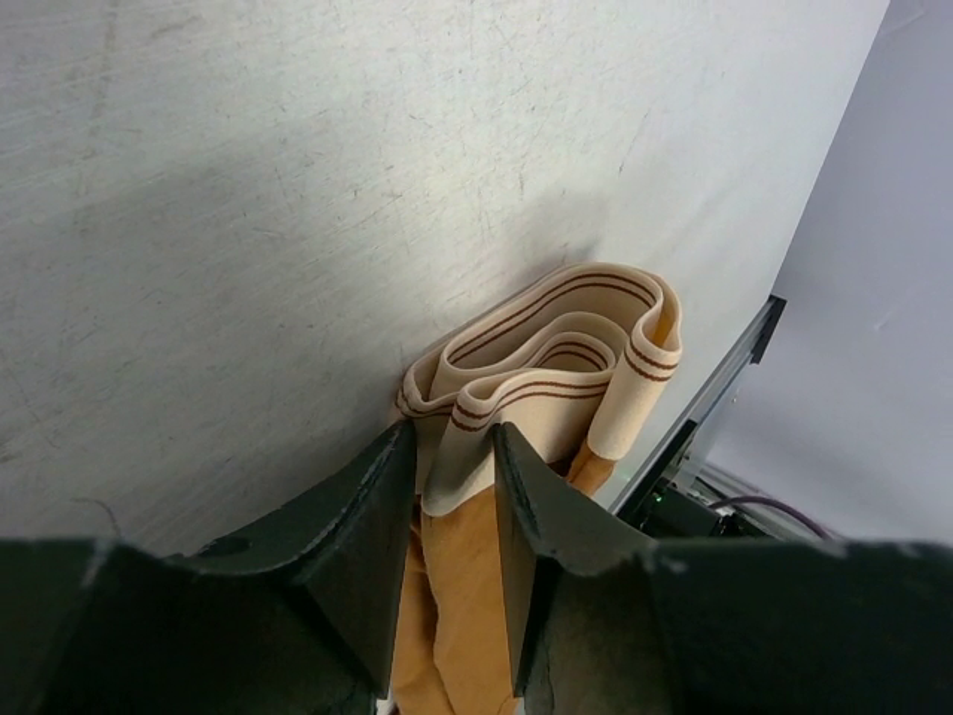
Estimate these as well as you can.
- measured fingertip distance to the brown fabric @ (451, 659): 9.1cm
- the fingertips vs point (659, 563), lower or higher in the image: higher
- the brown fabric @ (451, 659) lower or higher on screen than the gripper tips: lower
